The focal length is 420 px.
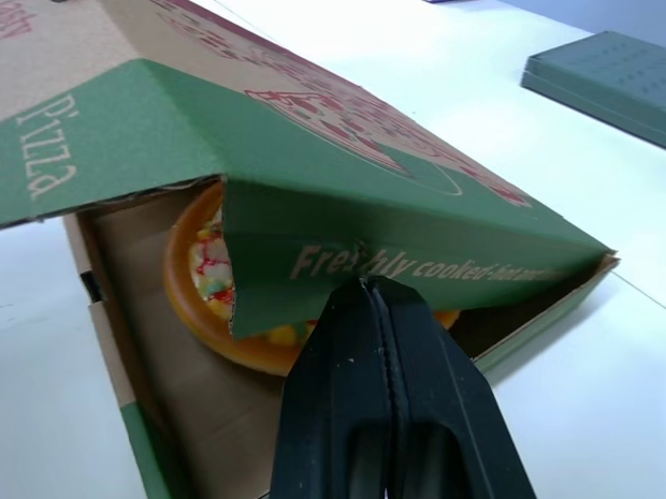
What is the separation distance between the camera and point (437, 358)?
6.8 centimetres

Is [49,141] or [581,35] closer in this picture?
[49,141]

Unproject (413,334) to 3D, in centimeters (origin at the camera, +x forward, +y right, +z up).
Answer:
(7.2, 1.4, -1.4)

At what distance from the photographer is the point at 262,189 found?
0.065m

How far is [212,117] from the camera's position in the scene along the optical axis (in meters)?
0.076

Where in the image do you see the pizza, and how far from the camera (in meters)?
(196, 296), 0.205 meters

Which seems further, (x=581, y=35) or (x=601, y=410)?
(x=581, y=35)

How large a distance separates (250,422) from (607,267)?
0.181m

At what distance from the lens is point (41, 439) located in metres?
0.181

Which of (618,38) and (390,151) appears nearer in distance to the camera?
(390,151)

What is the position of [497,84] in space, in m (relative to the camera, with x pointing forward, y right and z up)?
(0.441, 0.173, 0.174)

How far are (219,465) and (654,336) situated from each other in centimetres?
22.9

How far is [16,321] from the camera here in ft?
0.734

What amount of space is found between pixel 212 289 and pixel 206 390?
47 mm

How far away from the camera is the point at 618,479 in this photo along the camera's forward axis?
0.172 meters

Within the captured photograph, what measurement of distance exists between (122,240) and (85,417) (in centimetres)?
11.0

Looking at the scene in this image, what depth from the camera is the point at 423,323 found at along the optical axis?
2.98 inches

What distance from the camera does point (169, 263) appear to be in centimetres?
21.9
